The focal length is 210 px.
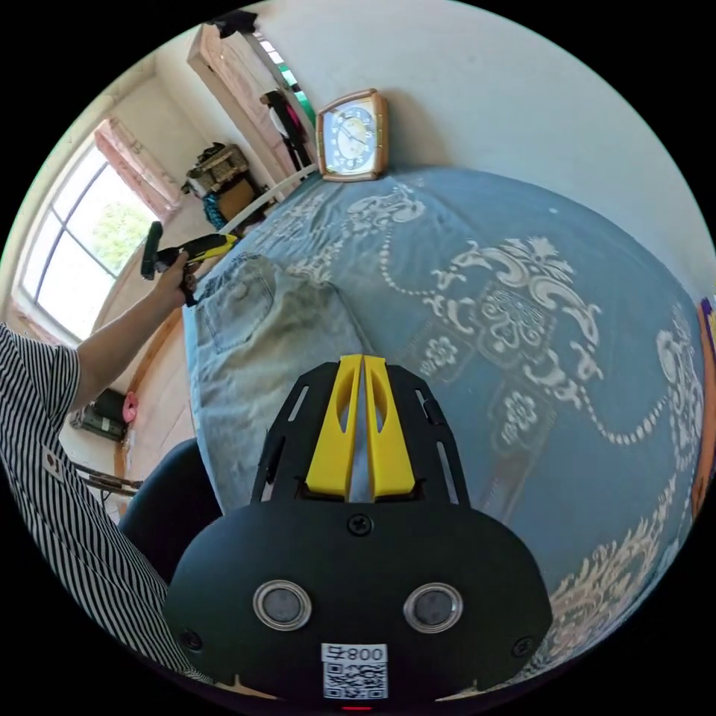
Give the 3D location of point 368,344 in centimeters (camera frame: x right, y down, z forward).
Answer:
(1.2, -2.8, 30.9)

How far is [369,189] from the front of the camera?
58.0 cm

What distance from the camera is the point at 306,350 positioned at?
0.328 meters

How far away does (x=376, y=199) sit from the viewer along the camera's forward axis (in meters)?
0.523

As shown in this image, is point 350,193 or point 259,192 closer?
point 350,193

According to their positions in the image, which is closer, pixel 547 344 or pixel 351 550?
pixel 351 550

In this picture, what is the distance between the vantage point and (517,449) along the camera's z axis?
18.2 centimetres

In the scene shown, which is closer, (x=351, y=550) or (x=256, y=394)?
(x=351, y=550)

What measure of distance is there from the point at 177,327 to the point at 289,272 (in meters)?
3.117

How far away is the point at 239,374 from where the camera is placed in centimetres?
36.8

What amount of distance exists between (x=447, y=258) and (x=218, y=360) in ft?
1.676

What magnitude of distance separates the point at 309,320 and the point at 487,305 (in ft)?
0.935

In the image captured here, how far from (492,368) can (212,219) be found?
3.041 metres

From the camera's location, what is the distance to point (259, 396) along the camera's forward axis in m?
0.327

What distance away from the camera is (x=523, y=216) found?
30.5cm

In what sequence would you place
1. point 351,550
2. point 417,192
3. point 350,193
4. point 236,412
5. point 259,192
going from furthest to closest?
point 259,192
point 350,193
point 417,192
point 236,412
point 351,550

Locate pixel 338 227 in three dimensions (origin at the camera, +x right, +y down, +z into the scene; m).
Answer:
(-0.061, -0.380, 0.511)

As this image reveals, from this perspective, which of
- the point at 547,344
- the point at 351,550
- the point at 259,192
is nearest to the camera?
the point at 351,550

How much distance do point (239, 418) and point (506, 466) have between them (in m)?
0.396

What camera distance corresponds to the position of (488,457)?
191 mm

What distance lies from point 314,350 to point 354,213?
1.523ft

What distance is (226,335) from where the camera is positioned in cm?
42.9

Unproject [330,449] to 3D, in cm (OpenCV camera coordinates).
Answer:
(-1.1, 3.0, 7.0)
